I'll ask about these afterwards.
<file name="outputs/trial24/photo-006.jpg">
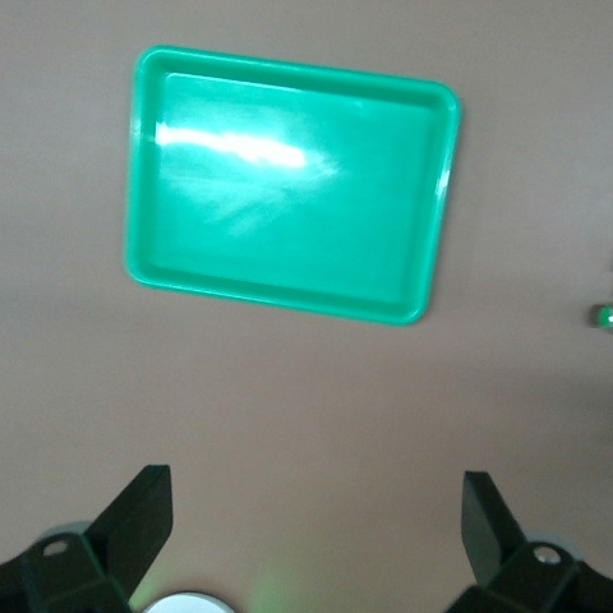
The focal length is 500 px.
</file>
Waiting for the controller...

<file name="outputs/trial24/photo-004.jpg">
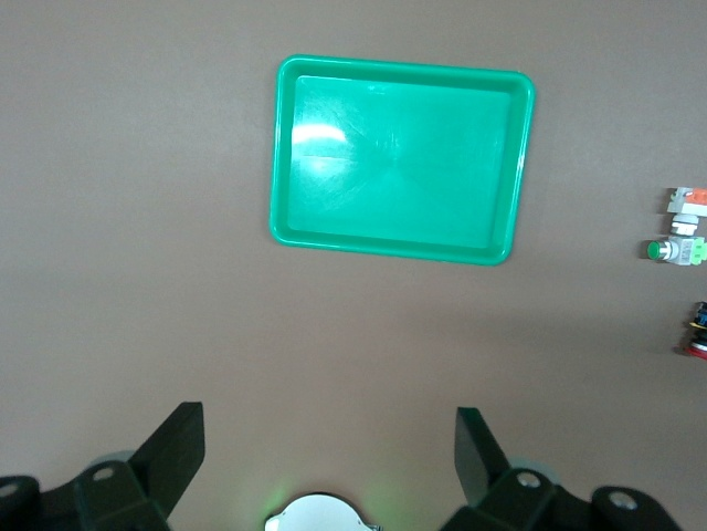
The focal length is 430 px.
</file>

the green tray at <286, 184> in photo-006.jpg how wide 13.3 inches.
